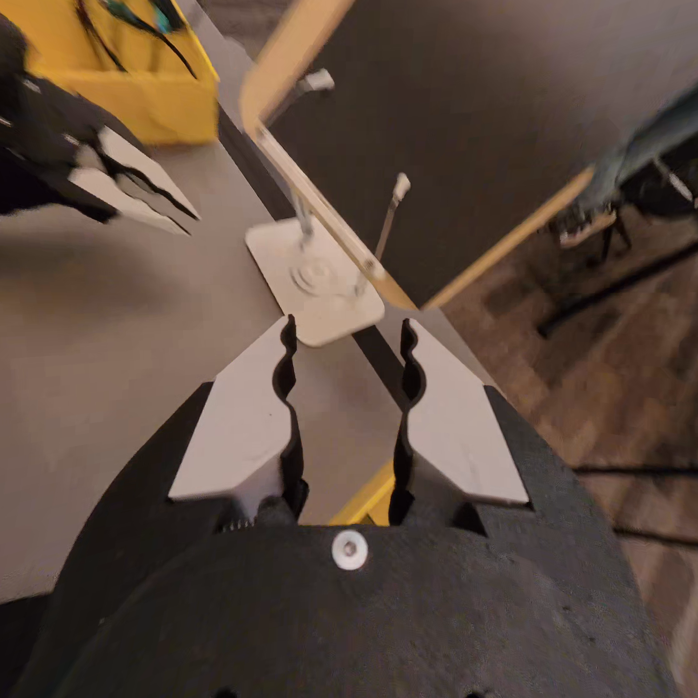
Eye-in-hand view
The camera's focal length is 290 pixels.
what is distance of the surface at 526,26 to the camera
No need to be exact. 10 inches
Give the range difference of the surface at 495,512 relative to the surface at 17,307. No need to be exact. -11 inches
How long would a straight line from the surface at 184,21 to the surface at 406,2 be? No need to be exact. 16 inches
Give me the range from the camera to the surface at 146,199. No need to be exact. 18 inches
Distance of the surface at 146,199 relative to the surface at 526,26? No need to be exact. 20 inches
